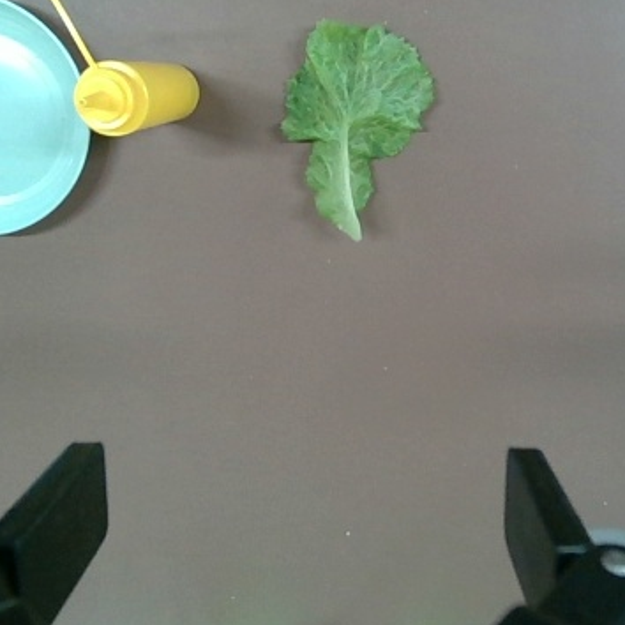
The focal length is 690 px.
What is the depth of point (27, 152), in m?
0.575
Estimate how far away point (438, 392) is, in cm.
61.1
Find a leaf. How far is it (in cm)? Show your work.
Pixel: (362, 89)
Endpoints: (308, 184), (391, 34)
Span in pixels = sqrt((391 - 308)^2 + (184 - 34)^2) = 171 px
True span: about 13.8 cm
Depth = focal length * true span / span in pixels = 690 * 13.8 / 171 = 55.7 cm
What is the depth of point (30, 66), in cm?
56.1
